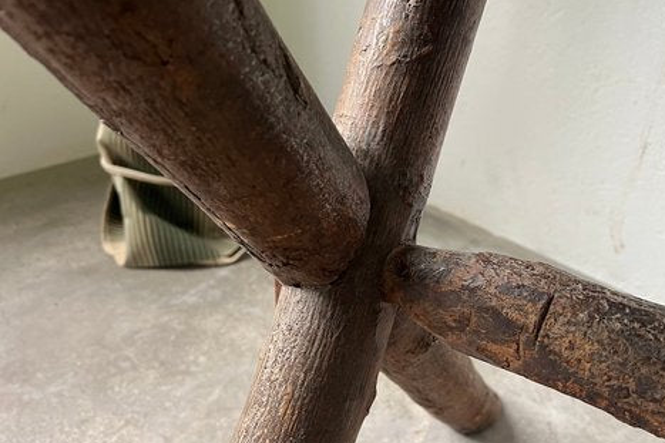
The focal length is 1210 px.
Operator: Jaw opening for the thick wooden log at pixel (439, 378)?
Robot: I'd put it at 4.9 centimetres.
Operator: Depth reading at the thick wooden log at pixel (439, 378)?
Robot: The thick wooden log at pixel (439, 378) sits about 89.2 centimetres away.
